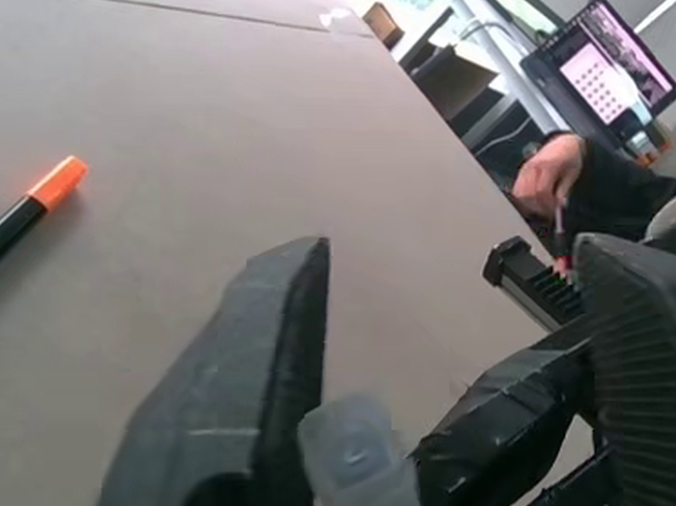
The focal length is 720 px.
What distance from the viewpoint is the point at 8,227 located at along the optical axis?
245 millimetres

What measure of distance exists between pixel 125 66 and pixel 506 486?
0.31 m

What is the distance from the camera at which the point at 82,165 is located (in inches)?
11.34

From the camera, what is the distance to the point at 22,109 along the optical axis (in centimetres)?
29.2

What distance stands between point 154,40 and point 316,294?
0.34 m

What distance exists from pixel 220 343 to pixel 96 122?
0.27 m

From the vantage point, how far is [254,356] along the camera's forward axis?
73 millimetres

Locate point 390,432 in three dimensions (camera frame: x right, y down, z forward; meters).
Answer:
(0.006, 0.021, 0.083)

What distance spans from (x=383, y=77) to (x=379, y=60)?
31mm

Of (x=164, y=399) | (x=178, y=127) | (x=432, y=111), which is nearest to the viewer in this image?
(x=164, y=399)

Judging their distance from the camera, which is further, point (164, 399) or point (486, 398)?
point (486, 398)

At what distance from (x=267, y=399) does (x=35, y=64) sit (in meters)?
0.29

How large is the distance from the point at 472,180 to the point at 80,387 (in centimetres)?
55.5

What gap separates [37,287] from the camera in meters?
0.24

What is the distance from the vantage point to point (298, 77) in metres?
0.51

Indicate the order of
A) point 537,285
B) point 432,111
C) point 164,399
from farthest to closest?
point 432,111 → point 537,285 → point 164,399

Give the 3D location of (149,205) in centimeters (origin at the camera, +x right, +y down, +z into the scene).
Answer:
(-7.8, -2.0, 30.4)

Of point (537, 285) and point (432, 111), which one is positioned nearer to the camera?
point (537, 285)

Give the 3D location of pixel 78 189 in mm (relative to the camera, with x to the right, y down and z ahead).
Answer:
(-100, -25, 283)

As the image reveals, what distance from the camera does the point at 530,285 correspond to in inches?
8.24

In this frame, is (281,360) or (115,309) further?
(115,309)

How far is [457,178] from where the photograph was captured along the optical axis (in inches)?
26.75

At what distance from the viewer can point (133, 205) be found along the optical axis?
11.71 inches
